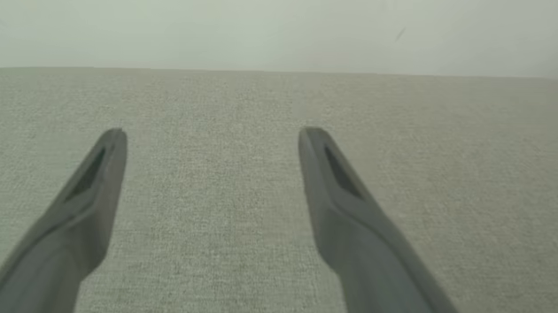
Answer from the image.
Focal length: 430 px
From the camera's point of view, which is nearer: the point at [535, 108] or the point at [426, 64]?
point at [535, 108]

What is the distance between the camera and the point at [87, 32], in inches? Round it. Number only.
23

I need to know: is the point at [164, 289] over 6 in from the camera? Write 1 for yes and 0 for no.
1

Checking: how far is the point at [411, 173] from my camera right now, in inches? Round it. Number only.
13

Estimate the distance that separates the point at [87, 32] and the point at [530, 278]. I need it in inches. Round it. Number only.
23

